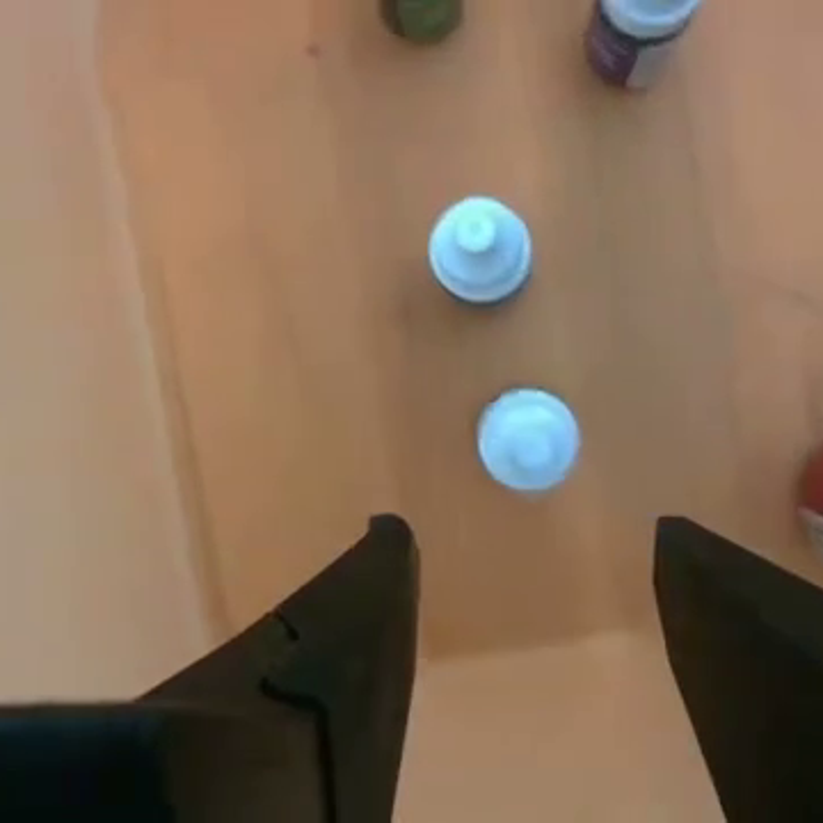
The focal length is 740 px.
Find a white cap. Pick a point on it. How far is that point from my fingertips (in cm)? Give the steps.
Where the fingertips would meet: at (538, 542), depth ≈ 10.9 cm
White cap: at (481, 236), depth ≈ 11.9 cm
Ahead = object depth − fingertip depth = 11.9 − 10.9 = 1.0 cm
Right of the fingertips ≈ -0.8 cm
Down from the fingertips ≈ -4.7 cm
Distance = √(ahead² + right² + down²) = √(1.0² + (-0.8)² + (-4.7)²) = 4.9 cm
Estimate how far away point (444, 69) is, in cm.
16.1
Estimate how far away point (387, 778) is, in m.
0.08
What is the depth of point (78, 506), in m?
0.17
